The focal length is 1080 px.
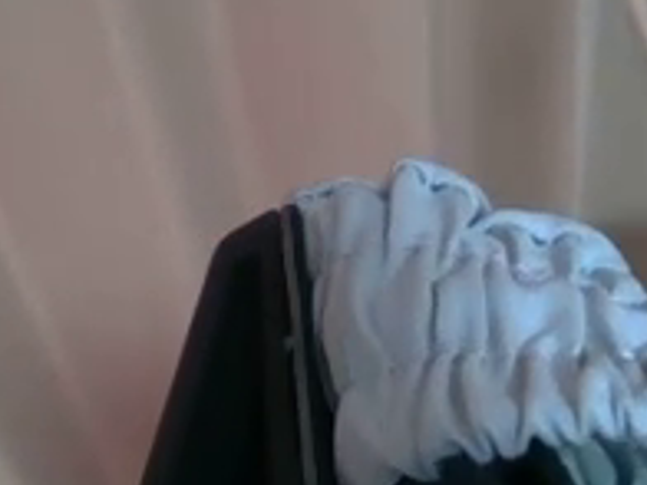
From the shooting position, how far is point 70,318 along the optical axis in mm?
788

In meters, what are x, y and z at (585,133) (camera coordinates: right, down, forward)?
(0.240, -0.100, 1.018)

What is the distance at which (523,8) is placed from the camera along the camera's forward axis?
88.8 cm

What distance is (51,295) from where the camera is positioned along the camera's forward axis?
2.521ft

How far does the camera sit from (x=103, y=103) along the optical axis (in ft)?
2.273

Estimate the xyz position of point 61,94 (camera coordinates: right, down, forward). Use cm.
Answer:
(-16.7, -9.4, 67.5)

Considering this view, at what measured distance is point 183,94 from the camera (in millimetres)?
732

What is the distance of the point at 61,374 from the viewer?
0.818 meters

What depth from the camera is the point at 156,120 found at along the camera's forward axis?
2.374 feet

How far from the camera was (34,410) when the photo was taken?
0.812m

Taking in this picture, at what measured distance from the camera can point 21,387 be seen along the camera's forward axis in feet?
2.594
